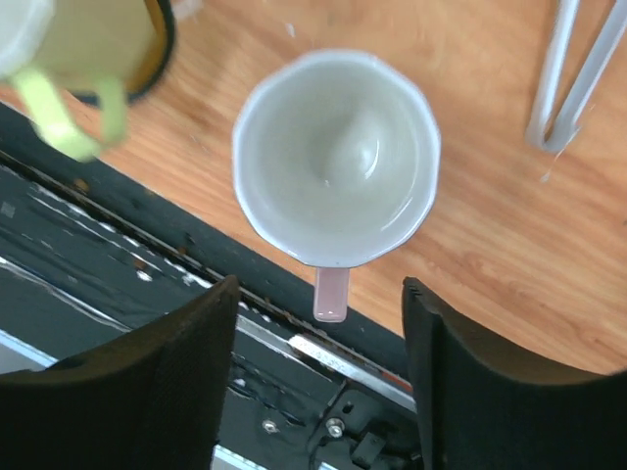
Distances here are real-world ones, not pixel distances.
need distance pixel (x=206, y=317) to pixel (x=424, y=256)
Somewhere around 206 mm.
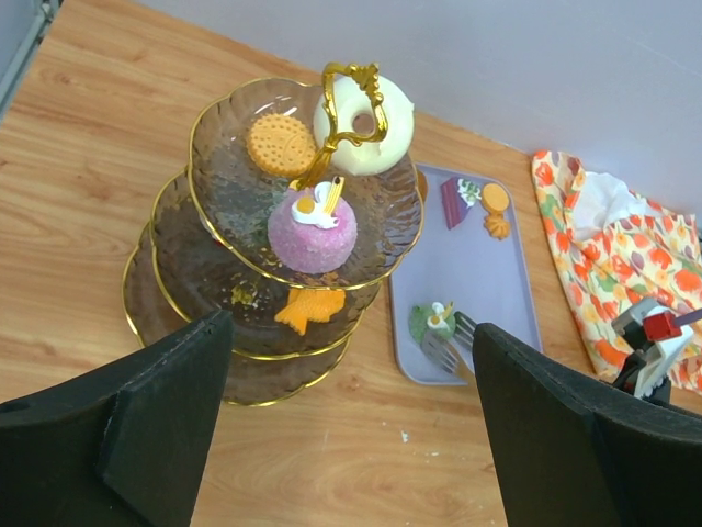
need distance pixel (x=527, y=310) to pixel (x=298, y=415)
Somewhere around 358 mm.
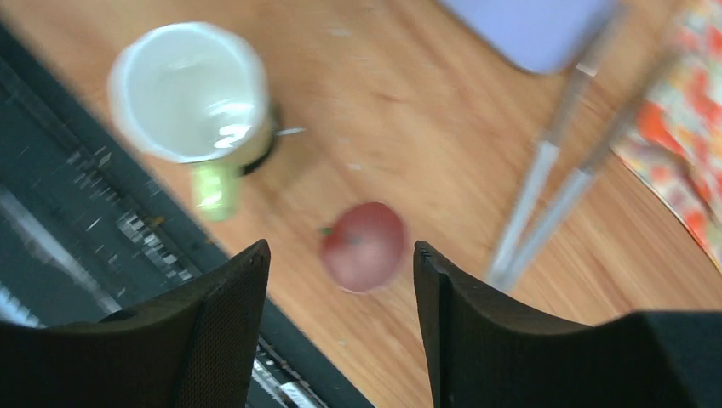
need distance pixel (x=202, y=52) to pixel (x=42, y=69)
Somewhere around 192 mm.
